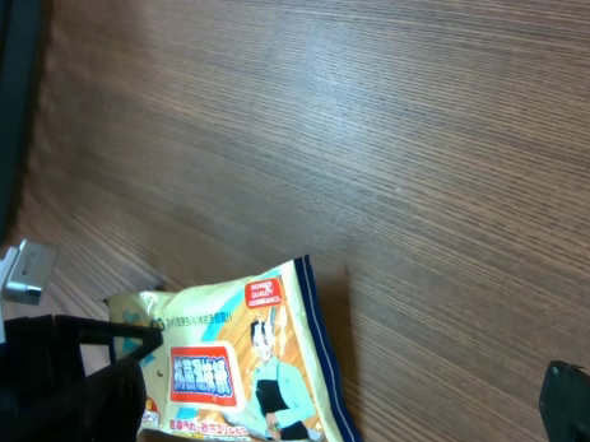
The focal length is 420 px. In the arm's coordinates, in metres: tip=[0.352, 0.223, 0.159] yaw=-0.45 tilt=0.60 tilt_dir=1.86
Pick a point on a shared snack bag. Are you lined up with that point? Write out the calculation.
Shared snack bag: at (242, 380)
Where the gripper would land, going straight down: (463, 288)
Error right in the picture: about -0.154 m
Error up in the picture: about -0.075 m
Picture right, in the arm's axes = (cos(yaw), sin(yaw)) = (cos(-0.45), sin(-0.45)) = (0.900, -0.435)
Picture up, in the arm's axes = (-sin(yaw), cos(yaw)) = (0.435, 0.900)
Move = error right * picture right + error up * picture up = -0.154 * (0.900, -0.435) + (-0.075) * (0.435, 0.900) = (-0.171, -0.001) m
Target = tip + move = (0.352, 0.223) + (-0.171, -0.001) = (0.181, 0.222) m
Distance to move = sqrt((-0.171)^2 + (-0.001)^2) = 0.171 m
Lined up (within 0.02 m)? 0.171 >= 0.02, so no
